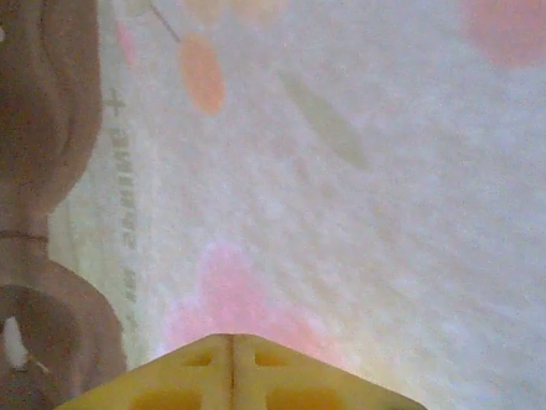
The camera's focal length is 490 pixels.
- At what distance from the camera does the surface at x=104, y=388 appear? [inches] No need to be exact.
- 3 in
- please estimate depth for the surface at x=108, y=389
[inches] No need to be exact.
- 3 in
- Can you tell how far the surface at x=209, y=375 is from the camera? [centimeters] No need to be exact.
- 7 cm
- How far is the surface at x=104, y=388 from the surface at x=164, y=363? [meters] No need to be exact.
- 0.01 m
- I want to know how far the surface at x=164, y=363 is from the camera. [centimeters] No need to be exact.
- 8 cm
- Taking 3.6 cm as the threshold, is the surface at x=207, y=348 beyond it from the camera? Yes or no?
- Yes
